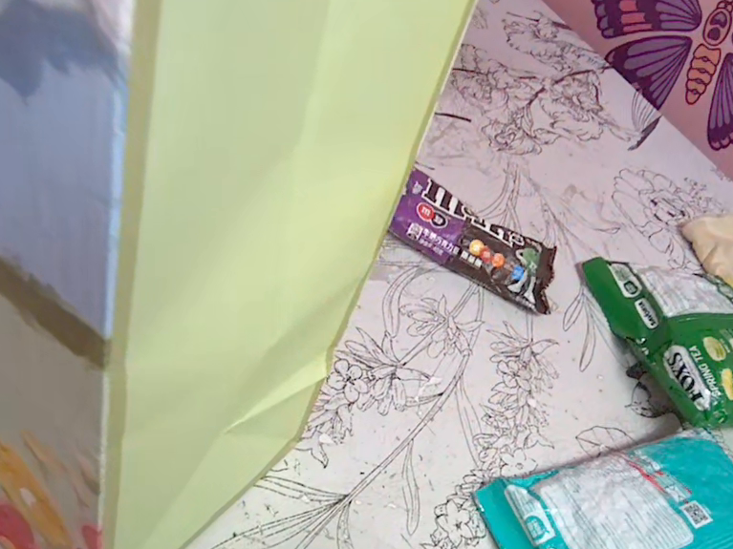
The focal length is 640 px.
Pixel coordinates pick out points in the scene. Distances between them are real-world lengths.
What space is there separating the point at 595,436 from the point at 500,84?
33.9cm

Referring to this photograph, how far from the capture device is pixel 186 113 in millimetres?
101

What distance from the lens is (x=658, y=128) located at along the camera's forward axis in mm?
642

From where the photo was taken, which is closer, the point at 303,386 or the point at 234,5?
the point at 234,5

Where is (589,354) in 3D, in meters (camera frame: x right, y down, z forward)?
(0.140, 0.048, 0.391)

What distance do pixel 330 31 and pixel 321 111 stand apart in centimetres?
1.7

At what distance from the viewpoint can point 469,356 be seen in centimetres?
35.8

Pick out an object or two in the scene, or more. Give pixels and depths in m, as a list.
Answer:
- paper bag (287, 168): 0.136 m
- green-and-yellow bag (725, 346): 0.372 m

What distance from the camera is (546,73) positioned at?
0.629m

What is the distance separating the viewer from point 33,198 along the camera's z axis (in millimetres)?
107

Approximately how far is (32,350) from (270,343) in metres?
0.065

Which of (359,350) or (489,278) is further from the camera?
(489,278)

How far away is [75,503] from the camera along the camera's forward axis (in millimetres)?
165

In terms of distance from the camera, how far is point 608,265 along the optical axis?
1.430 feet

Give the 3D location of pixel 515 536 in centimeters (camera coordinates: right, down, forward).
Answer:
(6.9, 11.4, 28.0)

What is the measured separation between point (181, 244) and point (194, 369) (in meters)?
0.044

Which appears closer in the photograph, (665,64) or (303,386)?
(303,386)

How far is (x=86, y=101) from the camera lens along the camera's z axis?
0.091 m
